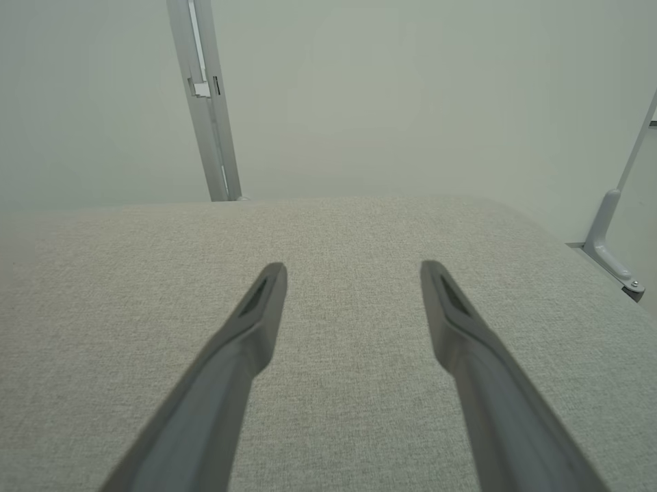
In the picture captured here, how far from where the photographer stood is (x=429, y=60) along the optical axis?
0.635 meters

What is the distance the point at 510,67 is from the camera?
2.145 feet

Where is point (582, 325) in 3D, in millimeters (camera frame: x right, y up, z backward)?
(209, -66, -265)

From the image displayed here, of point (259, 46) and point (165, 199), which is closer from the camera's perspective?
point (259, 46)

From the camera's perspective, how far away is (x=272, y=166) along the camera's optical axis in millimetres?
733

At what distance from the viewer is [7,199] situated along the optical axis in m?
0.710

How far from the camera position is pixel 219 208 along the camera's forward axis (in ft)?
1.433

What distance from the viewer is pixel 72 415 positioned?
199mm

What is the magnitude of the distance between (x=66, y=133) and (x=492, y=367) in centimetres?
83.3

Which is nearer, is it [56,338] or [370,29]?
[56,338]

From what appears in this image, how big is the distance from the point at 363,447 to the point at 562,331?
186 mm

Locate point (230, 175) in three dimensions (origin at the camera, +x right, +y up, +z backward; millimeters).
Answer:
(-212, 151, -733)

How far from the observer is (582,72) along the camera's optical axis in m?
0.668

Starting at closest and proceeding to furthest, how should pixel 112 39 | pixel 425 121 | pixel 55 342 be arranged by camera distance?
pixel 55 342 < pixel 112 39 < pixel 425 121

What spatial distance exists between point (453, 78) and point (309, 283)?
0.578m

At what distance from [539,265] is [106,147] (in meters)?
0.772

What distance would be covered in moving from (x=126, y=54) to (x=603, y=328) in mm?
783

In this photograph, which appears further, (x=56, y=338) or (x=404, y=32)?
(x=404, y=32)

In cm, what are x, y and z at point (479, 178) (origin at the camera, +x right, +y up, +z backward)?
(35.9, 16.2, -78.4)

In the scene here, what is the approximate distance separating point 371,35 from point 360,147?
20.9 cm

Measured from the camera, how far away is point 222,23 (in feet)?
1.907

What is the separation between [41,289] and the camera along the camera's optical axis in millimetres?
299

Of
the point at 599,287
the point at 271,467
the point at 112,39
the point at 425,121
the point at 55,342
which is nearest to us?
the point at 271,467
